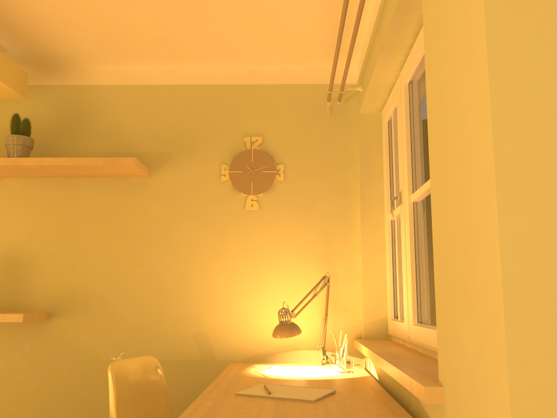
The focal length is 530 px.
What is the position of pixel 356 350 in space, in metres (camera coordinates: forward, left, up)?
(2.87, -0.42, -0.77)

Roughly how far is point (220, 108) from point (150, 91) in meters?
0.43

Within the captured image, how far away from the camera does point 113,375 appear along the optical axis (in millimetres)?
2246

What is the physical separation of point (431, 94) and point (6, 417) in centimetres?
275

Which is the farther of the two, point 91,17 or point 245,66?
point 245,66

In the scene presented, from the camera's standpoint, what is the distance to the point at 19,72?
293 centimetres

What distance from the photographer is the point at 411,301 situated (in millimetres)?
2241

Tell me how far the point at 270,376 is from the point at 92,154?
5.48ft

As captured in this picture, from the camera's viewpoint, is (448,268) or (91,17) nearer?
(448,268)

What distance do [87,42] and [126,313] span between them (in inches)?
58.2

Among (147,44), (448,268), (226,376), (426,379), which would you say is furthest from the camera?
(147,44)

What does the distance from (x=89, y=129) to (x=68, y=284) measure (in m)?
0.90

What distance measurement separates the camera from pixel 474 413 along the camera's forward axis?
1.10 meters

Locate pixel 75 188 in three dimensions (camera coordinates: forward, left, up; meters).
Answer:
(3.07, 1.17, 0.12)

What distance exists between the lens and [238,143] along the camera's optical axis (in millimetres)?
3083

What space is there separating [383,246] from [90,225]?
5.40 feet

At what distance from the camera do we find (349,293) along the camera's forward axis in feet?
9.59

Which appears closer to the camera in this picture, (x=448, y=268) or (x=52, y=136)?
(x=448, y=268)

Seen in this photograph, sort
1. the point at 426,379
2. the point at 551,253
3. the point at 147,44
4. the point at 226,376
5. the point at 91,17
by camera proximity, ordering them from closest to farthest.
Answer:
the point at 551,253 → the point at 426,379 → the point at 226,376 → the point at 91,17 → the point at 147,44

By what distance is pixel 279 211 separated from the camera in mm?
3010

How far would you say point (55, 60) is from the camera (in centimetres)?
308

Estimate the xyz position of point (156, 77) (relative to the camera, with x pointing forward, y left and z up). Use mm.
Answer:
(3163, 727, 779)

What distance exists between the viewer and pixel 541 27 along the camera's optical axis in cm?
103
